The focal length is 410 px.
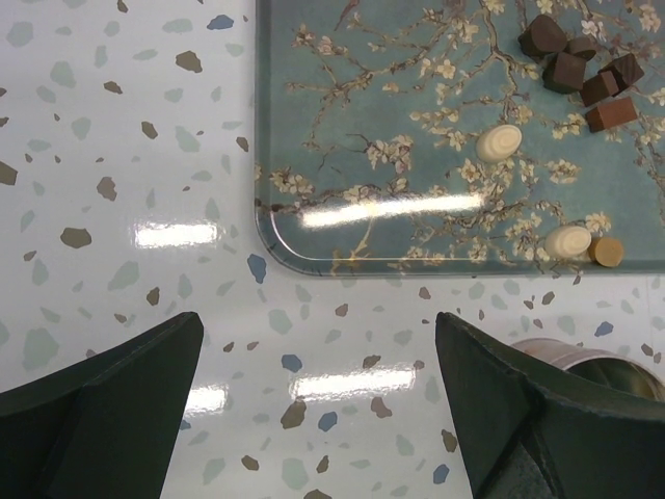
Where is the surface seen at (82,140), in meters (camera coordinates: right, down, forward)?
(-0.177, -0.077, 0.276)

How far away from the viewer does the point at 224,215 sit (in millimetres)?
291

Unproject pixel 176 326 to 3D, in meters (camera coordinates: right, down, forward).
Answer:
(-0.050, 0.023, 0.124)

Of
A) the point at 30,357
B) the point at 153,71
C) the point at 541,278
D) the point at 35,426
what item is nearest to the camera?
the point at 35,426

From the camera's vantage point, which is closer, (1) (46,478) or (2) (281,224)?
(1) (46,478)

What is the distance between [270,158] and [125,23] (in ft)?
0.460

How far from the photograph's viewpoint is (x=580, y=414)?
0.207 feet

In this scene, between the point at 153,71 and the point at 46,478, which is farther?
the point at 153,71

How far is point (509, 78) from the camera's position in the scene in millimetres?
333

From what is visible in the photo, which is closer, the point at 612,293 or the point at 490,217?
the point at 490,217

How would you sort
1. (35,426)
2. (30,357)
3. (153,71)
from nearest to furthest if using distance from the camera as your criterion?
(35,426) < (30,357) < (153,71)

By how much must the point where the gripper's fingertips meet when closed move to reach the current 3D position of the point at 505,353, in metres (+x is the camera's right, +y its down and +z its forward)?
(0.050, 0.001, -0.047)

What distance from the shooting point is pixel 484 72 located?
32.9 cm

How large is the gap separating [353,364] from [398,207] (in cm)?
12.3

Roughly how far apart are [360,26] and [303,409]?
29.3 cm

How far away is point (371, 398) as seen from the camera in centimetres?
30.4

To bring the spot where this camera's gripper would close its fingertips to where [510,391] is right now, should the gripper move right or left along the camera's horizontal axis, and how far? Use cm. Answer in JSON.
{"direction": "right", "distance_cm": 4.5}

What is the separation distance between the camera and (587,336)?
13.47 inches

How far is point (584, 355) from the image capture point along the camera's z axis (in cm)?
27.1

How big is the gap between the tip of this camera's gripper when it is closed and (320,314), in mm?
154

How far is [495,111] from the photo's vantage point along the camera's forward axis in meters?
0.329

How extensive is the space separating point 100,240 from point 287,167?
138 mm

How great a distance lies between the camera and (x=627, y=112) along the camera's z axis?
0.334 m

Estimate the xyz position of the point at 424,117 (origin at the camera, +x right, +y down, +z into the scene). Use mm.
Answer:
(67, -106, 317)

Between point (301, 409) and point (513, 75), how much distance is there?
1.034ft

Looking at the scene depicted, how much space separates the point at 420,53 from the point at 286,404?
0.288 meters

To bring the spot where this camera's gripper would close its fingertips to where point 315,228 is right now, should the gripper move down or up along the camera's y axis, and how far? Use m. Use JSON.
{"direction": "up", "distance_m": 0.042}
